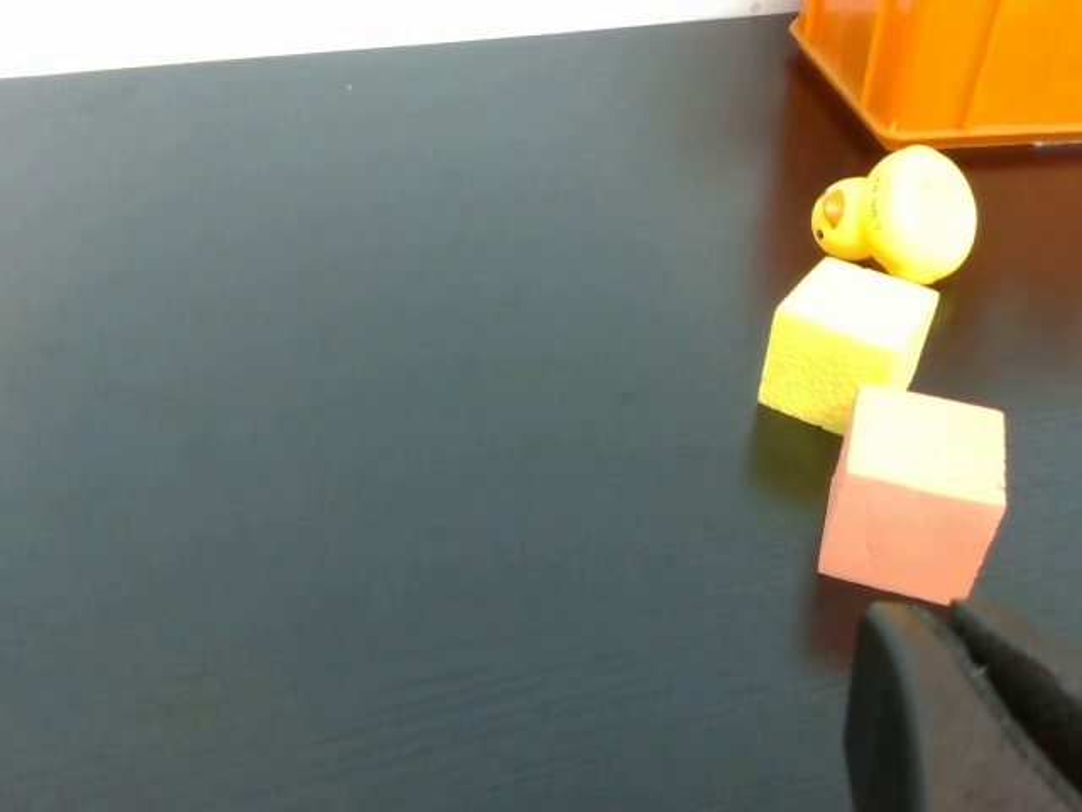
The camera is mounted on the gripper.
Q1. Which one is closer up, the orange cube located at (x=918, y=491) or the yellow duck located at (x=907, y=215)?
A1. orange cube

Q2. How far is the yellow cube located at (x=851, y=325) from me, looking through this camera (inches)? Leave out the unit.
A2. 10.6

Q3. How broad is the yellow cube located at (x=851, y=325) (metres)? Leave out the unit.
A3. 0.043

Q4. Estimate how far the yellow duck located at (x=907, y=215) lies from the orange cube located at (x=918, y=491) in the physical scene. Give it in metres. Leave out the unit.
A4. 0.128

